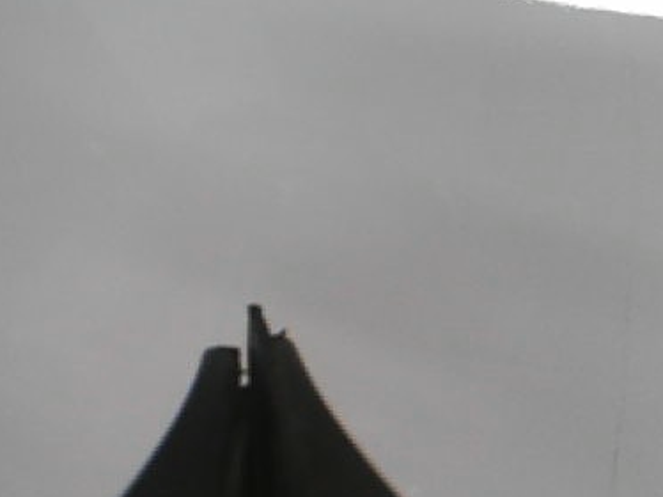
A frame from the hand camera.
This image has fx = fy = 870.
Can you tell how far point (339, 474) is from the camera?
8.3 centimetres
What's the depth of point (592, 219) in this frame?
32.0 centimetres
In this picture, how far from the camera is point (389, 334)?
35.0 centimetres
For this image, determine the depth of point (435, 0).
31.6 centimetres
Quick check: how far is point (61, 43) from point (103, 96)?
3.0 centimetres
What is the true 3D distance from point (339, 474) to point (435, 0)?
26.0 centimetres
